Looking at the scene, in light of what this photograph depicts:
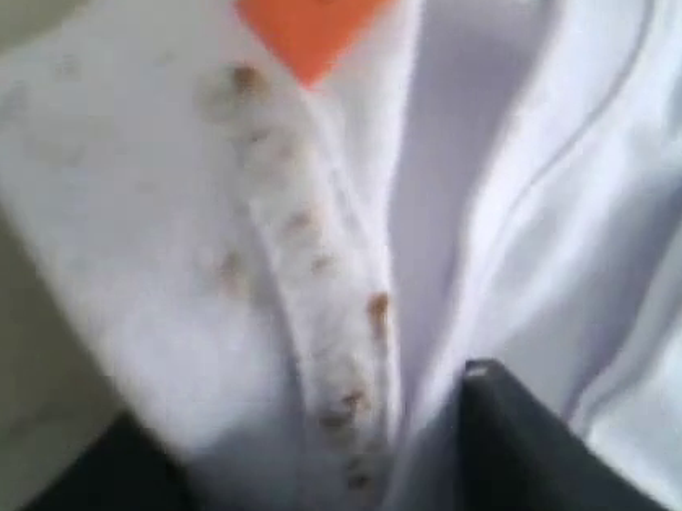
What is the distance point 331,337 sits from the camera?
0.300ft

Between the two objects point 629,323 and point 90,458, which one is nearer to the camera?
point 90,458

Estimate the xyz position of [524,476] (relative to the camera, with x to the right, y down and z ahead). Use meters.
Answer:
(0.019, 0.023, 0.086)

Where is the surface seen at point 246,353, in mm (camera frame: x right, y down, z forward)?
(-10, 11, 88)

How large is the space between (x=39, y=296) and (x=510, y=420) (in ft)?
0.208

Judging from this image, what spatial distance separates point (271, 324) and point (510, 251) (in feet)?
0.204

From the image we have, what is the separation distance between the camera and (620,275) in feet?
0.521

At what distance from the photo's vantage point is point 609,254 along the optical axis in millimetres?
156

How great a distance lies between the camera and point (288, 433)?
0.092m

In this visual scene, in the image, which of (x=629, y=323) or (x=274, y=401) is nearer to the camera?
(x=274, y=401)

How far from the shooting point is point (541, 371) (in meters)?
0.148

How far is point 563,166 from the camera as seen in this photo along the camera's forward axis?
0.142m

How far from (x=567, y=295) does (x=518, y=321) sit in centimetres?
1.3

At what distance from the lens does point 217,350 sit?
0.285 ft

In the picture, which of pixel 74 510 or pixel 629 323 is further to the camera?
pixel 629 323

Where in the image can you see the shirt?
[127, 181]

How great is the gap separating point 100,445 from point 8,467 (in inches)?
1.08

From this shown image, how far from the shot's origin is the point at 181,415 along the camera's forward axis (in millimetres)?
86
